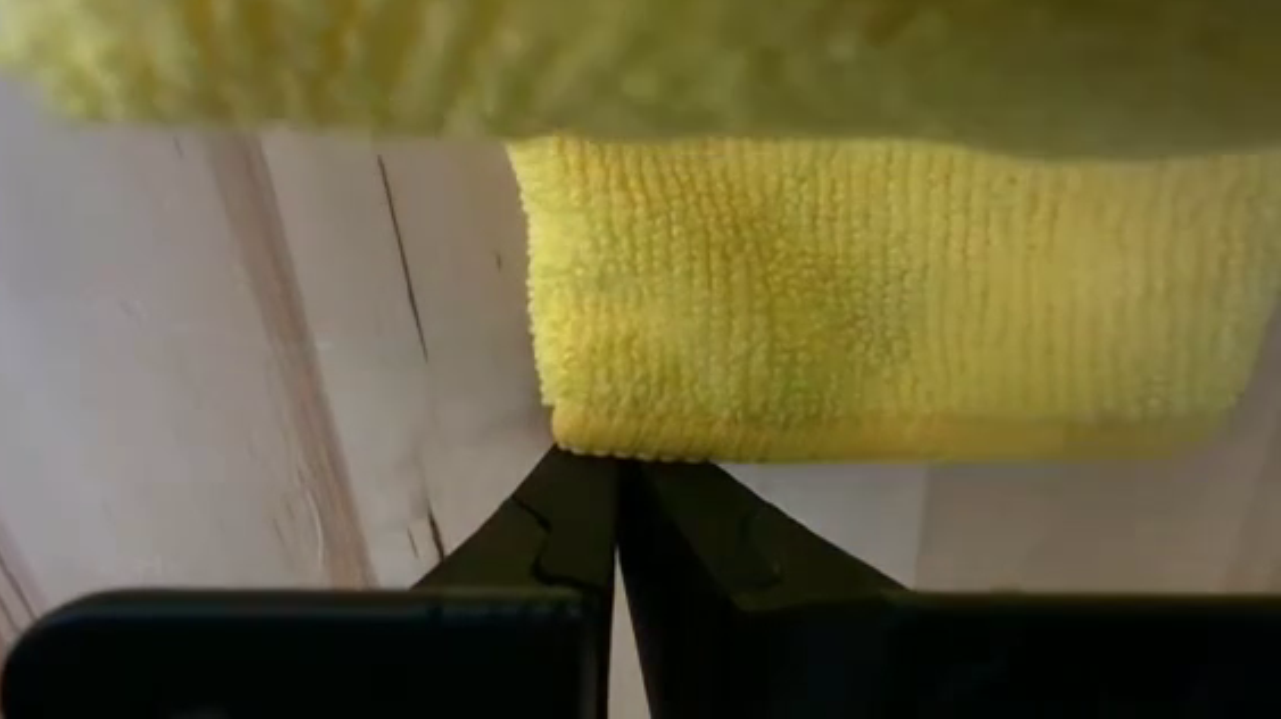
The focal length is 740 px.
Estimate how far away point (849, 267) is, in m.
0.080
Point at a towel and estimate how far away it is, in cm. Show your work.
Pixel: (817, 299)
Opposite edges: (896, 142), (896, 458)
Apparent size = 458 − 142 = 316 px
True size ≈ 3.7 cm
Depth = focal length × true size ÷ apparent size = 740 × 3.7 ÷ 316 = 8.7 cm
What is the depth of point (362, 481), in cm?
10.0
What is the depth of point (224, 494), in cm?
10.2
